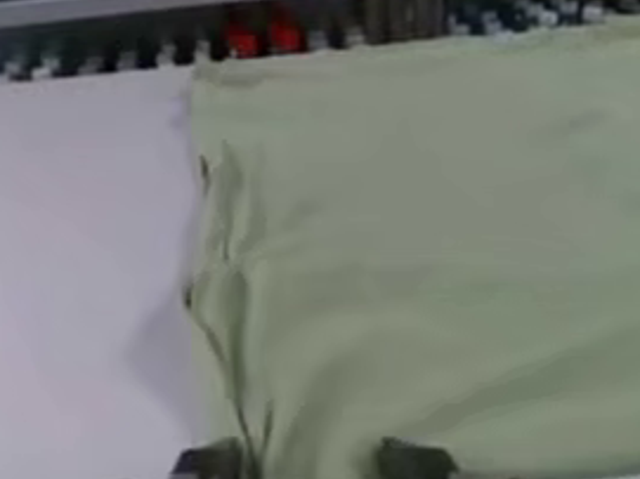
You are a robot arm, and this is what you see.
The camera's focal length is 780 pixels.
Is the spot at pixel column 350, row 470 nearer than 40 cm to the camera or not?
Yes
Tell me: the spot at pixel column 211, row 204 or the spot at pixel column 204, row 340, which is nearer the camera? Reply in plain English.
In the comparison between the spot at pixel column 211, row 204 and the spot at pixel column 204, row 340, the closer to the camera is the spot at pixel column 204, row 340.
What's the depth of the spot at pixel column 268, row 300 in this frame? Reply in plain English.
Relative to the camera, the spot at pixel column 268, row 300 sits at a depth of 30.6 cm.
